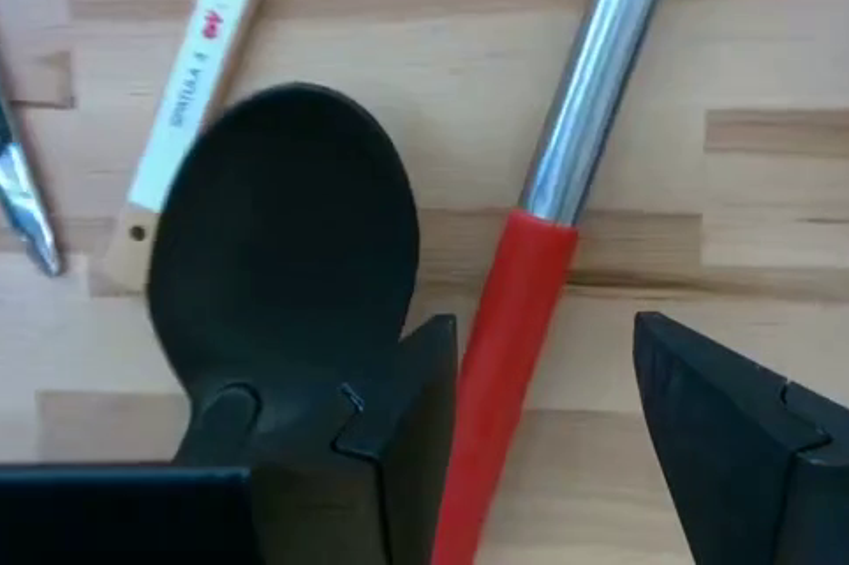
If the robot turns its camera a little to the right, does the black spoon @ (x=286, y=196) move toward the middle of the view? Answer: no
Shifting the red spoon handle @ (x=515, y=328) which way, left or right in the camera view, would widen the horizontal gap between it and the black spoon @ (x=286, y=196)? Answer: right
